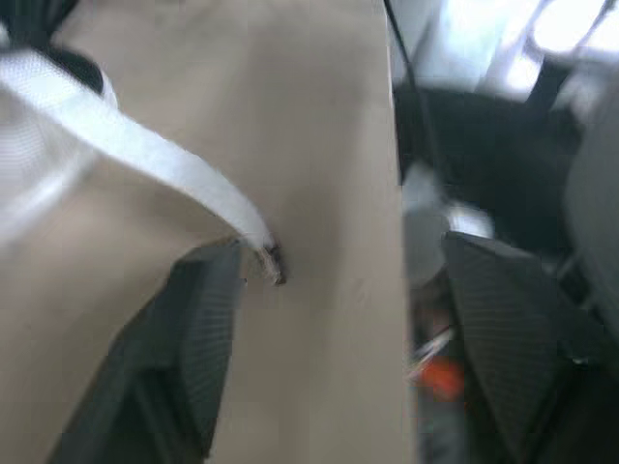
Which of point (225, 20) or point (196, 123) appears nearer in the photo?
point (196, 123)

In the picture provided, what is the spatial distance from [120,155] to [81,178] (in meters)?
0.065

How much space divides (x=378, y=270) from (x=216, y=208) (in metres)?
0.068

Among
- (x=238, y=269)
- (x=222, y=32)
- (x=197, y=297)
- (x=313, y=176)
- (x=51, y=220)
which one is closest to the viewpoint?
(x=197, y=297)

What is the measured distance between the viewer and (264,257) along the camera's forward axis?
131mm

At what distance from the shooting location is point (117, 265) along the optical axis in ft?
0.413

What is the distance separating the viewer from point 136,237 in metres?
0.133

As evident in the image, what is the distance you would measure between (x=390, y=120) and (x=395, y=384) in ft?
0.494

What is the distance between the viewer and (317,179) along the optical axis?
172 millimetres

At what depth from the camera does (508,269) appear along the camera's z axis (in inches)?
2.98

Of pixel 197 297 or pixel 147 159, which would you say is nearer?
pixel 197 297

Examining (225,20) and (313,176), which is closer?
(313,176)

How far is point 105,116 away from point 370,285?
0.099 m

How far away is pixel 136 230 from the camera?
135 mm

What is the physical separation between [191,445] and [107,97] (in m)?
0.144

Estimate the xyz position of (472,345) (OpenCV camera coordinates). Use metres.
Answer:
(0.035, 0.025, 0.083)

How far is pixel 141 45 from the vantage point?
8.48 inches

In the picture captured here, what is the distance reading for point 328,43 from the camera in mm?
261

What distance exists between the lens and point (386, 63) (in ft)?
0.860

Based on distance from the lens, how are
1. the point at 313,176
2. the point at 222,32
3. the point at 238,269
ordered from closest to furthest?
the point at 238,269 < the point at 313,176 < the point at 222,32

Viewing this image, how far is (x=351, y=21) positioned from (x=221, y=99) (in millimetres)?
156

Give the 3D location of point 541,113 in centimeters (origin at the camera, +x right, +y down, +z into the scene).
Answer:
(55.1, -28.3, 90.7)

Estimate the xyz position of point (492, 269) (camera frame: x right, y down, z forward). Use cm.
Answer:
(3.8, 0.8, 7.9)
